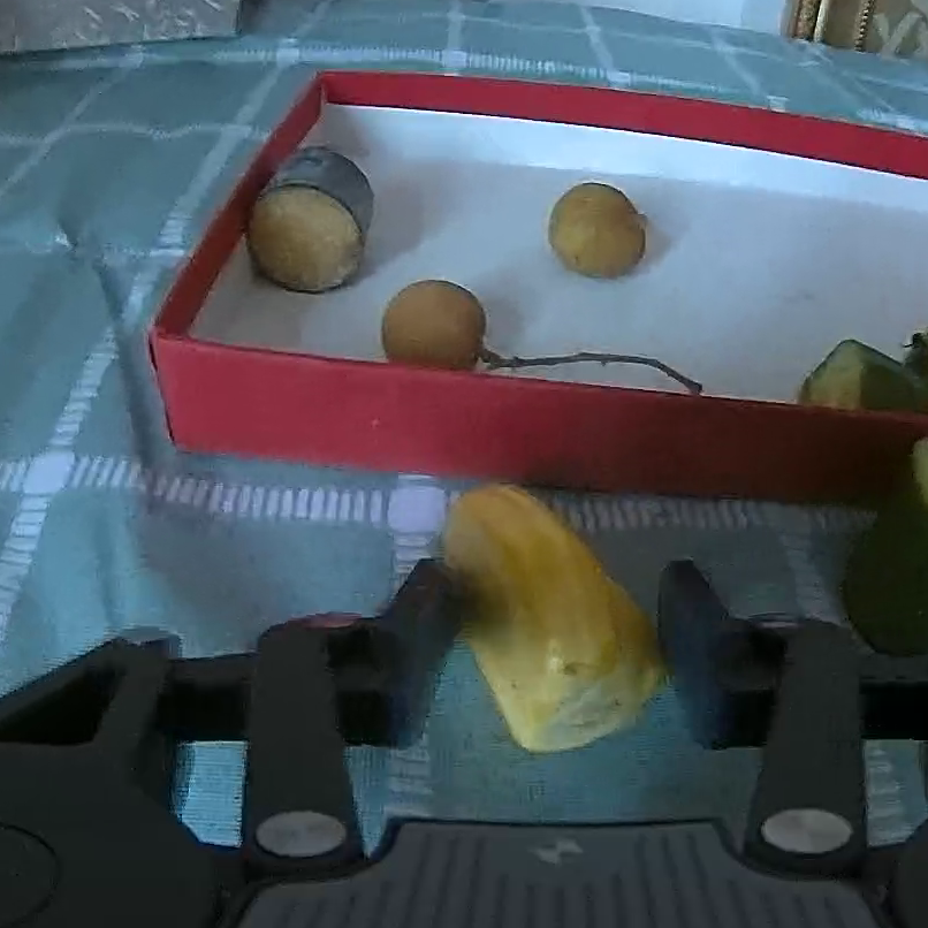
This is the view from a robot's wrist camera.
Range to the red shallow box at (x=791, y=233) (cm)?
32.2 cm
how wide the round brown fruit at (x=599, y=233) is (cm)?
3.0 cm
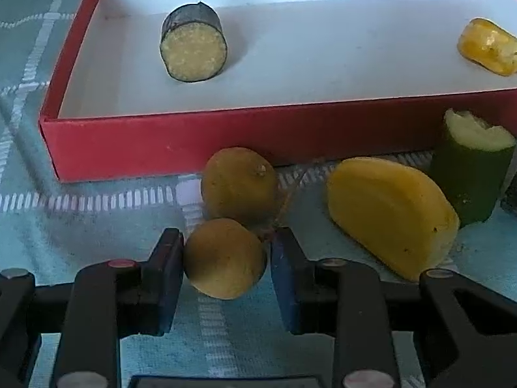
Range to the red tray at (x=345, y=62) (cm)?
28.6 cm
how wide the small brown round fruit at (x=225, y=259) is (cm)?
2.5 cm
